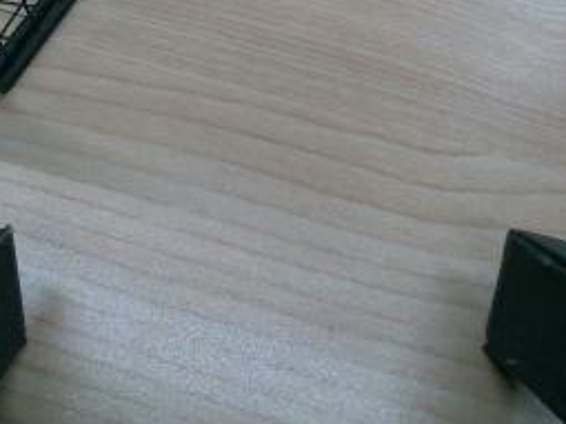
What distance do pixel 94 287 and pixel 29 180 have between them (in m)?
0.03

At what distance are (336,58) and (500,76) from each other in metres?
0.04

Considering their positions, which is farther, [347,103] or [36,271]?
[347,103]

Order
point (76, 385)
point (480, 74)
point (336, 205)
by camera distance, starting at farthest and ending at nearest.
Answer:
point (480, 74) → point (336, 205) → point (76, 385)

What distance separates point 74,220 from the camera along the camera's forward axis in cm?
10.1

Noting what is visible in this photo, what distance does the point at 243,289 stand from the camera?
99mm

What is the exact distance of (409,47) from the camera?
0.14 metres

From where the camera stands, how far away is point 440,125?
12.6 centimetres

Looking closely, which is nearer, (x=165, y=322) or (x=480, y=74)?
(x=165, y=322)

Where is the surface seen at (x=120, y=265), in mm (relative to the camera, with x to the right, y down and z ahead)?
(-34, 11, 98)

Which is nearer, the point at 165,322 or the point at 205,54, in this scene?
the point at 165,322

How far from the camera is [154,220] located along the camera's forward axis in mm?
104

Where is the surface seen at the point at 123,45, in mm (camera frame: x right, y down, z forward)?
(-43, -45, 126)

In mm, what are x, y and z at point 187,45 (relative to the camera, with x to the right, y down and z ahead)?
(-26, -45, 129)

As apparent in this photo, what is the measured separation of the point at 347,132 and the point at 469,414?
0.07m

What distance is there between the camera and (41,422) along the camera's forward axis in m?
0.08

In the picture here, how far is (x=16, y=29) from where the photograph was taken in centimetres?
11.8

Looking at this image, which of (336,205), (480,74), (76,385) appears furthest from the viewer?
(480,74)

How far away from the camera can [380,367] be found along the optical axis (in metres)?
0.10

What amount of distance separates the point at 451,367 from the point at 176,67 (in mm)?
95

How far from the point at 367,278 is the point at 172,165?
50 mm

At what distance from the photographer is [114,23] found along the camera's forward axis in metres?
0.13

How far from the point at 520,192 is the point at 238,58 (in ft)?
0.25
